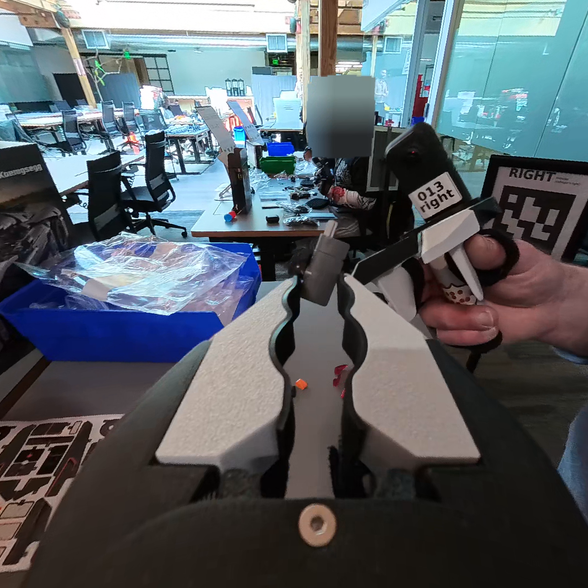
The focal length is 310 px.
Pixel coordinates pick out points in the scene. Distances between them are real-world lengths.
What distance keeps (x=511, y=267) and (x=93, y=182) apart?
233.3cm

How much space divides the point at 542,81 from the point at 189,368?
3.375 m

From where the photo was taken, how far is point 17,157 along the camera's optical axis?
47.1cm

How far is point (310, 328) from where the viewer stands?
0.515 m

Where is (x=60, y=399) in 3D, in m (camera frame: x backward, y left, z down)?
(-0.416, 0.295, 0.137)

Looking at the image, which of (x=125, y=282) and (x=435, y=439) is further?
(x=125, y=282)

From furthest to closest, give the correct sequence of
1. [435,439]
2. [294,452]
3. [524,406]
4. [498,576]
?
[524,406] > [294,452] > [435,439] > [498,576]

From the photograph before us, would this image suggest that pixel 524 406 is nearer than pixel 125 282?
No

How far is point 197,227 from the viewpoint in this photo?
1750mm

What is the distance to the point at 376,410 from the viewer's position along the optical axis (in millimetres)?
69

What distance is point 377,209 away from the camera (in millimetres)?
1955

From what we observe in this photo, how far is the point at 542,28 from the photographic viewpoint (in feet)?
7.493

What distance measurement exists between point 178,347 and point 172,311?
0.073 m

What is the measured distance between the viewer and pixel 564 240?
0.689m

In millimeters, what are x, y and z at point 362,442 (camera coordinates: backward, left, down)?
(-67, -16, 34)

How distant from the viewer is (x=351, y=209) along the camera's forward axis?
78.76 inches

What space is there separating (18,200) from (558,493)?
62.5 cm

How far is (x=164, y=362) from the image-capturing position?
18.18 inches

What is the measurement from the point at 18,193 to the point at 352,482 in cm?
57.6

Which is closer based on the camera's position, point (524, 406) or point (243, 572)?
point (243, 572)

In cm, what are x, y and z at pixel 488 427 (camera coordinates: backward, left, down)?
(-6.3, -4.3, 3.0)

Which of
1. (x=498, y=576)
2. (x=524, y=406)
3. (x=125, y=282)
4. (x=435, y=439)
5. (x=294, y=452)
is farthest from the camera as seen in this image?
(x=524, y=406)

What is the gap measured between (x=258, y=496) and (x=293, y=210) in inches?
73.94
